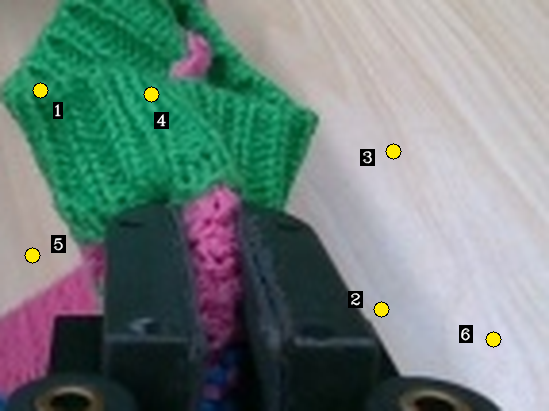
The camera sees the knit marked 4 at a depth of 5.3 inches.
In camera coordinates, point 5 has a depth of 11.0 inches.
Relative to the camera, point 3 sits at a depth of 12.0 inches.
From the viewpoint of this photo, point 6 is 10.3 inches away.
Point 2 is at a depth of 10.5 inches.
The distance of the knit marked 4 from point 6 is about 6.4 inches.
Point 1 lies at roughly 5.3 inches from the camera.
